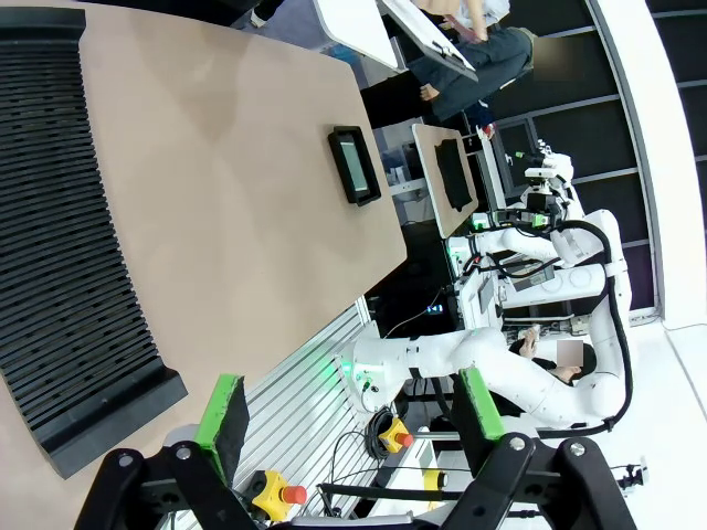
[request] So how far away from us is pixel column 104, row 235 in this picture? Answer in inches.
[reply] 14.6
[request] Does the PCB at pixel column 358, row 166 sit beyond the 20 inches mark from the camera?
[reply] yes
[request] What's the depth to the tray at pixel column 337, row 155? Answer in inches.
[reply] 34.4
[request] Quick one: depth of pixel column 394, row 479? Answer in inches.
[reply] 42.6
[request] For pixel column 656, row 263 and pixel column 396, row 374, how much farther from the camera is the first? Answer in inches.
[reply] 108.9
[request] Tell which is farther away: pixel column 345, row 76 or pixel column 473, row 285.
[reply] pixel column 473, row 285
